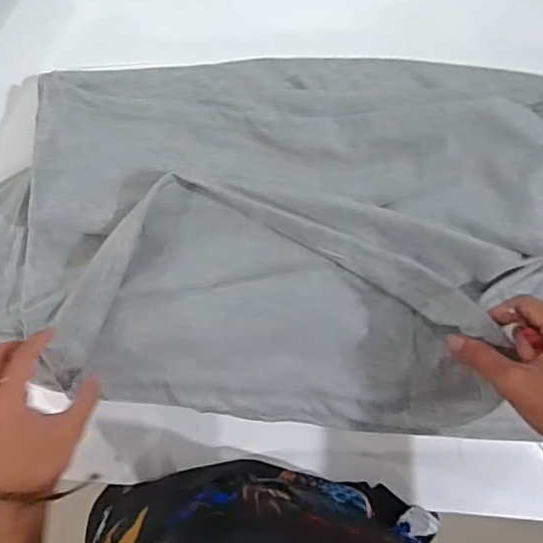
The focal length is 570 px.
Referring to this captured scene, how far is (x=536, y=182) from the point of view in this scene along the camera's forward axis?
552mm

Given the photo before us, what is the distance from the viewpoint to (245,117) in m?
0.55

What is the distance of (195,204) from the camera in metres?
0.52

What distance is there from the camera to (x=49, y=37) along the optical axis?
1.932ft

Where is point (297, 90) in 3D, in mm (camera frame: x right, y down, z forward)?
(14, -176, 569)

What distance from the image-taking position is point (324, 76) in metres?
0.58

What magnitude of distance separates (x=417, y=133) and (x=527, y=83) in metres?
0.13

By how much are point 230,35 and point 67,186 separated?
29.0 cm

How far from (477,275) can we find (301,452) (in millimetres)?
227

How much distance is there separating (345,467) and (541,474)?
17.2 cm

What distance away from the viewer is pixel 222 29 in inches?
25.83

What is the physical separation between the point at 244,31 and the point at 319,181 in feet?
0.76

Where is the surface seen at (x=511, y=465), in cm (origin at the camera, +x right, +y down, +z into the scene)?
(20.5, 17.9, 60.3)

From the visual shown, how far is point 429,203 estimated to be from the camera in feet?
1.85

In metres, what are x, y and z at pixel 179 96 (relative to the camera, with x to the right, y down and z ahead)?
(-0.099, -0.174, 0.552)

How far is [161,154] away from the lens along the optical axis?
53.6 cm

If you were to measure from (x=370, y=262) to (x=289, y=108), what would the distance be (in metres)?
0.16

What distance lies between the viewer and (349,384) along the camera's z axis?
0.55m
